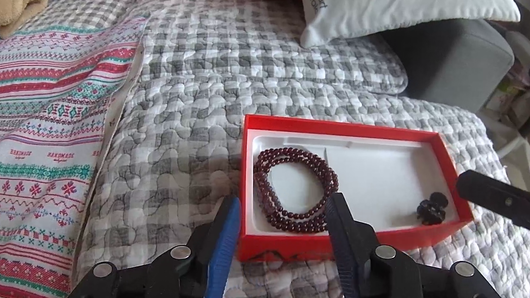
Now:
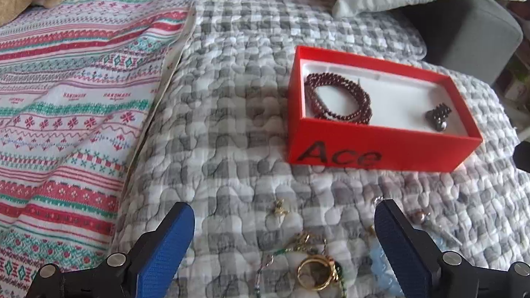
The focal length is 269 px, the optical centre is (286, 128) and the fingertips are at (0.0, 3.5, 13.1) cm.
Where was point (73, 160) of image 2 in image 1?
[21, 238]
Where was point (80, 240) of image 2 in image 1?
out of view
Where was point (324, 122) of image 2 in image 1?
[273, 237]
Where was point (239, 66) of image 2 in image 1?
[184, 128]
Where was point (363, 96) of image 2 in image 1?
[329, 178]
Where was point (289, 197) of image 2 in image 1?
out of view
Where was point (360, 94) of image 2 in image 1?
[325, 174]
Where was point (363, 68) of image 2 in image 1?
[330, 135]
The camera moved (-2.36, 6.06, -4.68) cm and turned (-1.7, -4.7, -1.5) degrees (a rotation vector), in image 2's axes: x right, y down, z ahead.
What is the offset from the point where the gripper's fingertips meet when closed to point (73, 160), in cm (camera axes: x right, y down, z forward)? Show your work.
Same point in image 1: (21, 238)
Lens distortion: too large to triangulate
Depth: about 21.2 cm
Right of the camera: about -22.0 cm
Down from the camera: about 3.4 cm
Offset = (right, down, depth) - fingertips = (-22.0, 3.4, 21.2) - (0.0, 3.5, 13.1) = (-22.0, -0.1, 8.1) cm
Is that point where the fingertips would close? no
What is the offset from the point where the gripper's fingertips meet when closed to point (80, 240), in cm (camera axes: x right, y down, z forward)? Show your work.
Same point in image 1: out of view, so can't triangulate
Depth: about 18.3 cm
Right of the camera: about -19.7 cm
Down from the camera: about 10.7 cm
Offset = (right, down, depth) - fingertips = (-19.7, 10.7, 18.3) - (0.0, 3.5, 13.1) = (-19.7, 7.2, 5.2) cm
Is that point where the fingertips would close? no
